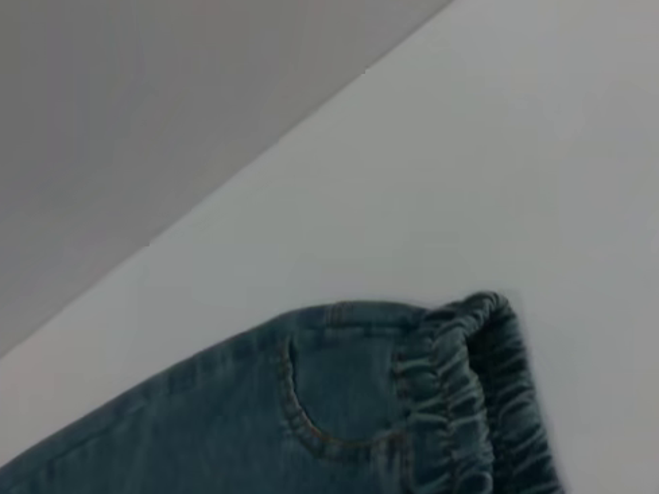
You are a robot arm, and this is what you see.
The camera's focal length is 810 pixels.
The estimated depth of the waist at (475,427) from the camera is 0.334 m.
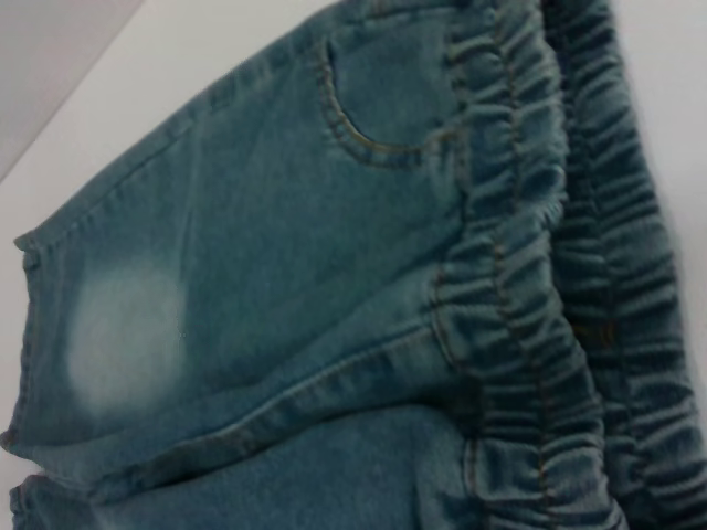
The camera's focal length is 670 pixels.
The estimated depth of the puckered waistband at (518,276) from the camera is 0.219 m.
